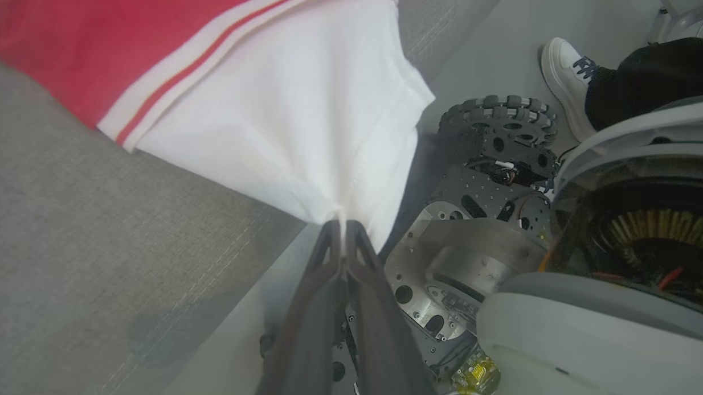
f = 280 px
> What's the depth of the point at (56, 239) in this frame?
About 12.2 cm.
> Looking at this photo, what's the depth of the point at (255, 71)?
Its depth is about 14.7 cm.
> Estimate the camera's range to the point at (241, 110).
About 14.6 cm.
